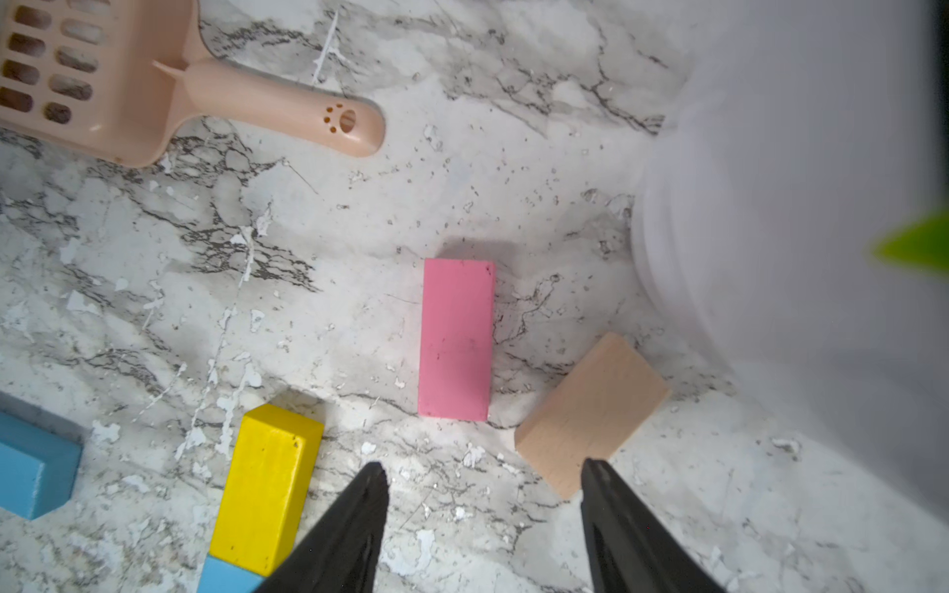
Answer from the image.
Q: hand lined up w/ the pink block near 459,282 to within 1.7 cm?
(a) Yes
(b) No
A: (b) No
